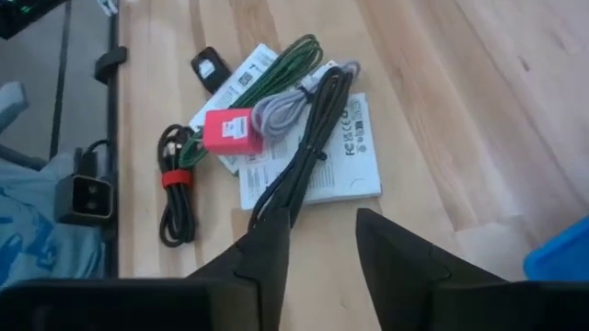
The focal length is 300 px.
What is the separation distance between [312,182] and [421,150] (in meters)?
0.090

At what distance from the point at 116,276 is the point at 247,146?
0.216 metres

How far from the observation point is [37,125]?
5.964 ft

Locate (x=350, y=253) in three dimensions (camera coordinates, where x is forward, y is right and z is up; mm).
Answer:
(233, 42, -67)

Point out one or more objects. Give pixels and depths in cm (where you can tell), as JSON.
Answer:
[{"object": "red strap", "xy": [176, 177], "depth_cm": 28.4}, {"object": "long black cable", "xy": [313, 129]}, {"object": "green cord", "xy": [287, 56]}]

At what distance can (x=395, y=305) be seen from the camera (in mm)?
75

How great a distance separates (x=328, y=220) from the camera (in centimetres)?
24.6

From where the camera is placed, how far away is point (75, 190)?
0.980 feet

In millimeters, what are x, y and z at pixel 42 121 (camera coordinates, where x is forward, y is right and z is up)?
(1810, -1550, 280)

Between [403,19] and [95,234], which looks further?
[95,234]

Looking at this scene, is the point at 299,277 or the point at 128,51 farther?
the point at 128,51

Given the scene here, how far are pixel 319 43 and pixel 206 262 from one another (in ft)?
0.788

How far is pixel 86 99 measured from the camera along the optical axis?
171.6cm

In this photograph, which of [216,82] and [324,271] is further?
[216,82]

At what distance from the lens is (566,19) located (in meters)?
0.225

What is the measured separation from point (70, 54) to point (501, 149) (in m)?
2.458

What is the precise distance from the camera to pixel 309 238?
0.812ft

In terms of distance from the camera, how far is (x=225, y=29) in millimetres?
357
